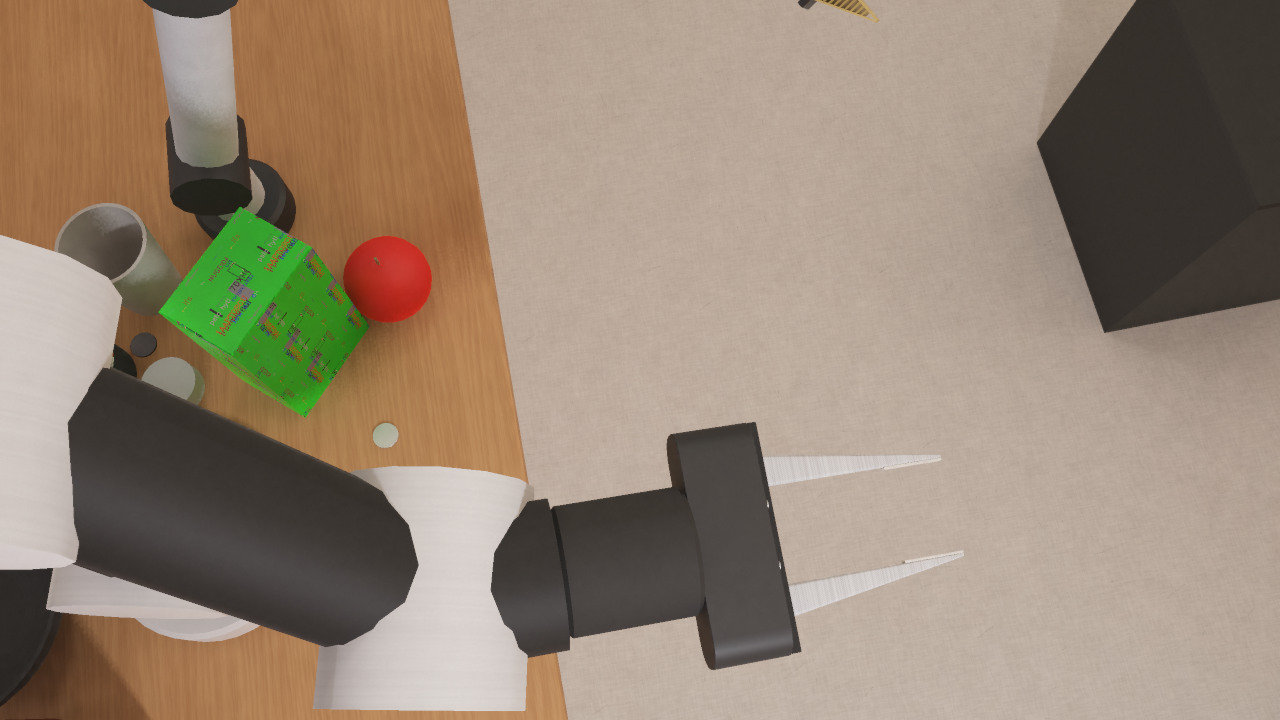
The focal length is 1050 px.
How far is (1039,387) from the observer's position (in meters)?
1.83

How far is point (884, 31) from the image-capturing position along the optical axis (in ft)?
6.74

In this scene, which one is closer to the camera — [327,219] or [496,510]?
[496,510]

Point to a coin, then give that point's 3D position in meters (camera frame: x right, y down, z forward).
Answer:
(143, 345), at (-0.414, -0.012, 0.876)

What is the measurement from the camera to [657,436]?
180.2 cm

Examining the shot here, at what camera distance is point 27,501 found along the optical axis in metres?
0.40

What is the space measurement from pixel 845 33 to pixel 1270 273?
870 mm

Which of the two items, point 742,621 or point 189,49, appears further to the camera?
point 189,49

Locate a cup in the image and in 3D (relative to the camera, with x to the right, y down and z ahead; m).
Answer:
(116, 250), at (-0.431, -0.090, 0.865)

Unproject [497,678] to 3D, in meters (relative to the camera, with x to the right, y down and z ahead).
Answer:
(-0.071, 0.159, 0.522)

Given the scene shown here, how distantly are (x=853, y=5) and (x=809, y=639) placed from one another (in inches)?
45.09

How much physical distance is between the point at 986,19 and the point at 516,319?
1.10 metres

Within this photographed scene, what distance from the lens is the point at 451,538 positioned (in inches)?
20.69

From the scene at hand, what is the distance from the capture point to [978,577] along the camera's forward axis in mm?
1726

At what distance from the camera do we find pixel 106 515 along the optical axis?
1.425ft

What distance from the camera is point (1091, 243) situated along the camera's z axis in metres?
1.84

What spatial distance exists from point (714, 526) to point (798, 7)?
1714 mm

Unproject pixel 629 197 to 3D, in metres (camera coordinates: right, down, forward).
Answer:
(-0.019, -0.301, 1.944)

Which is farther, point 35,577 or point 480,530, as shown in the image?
point 35,577
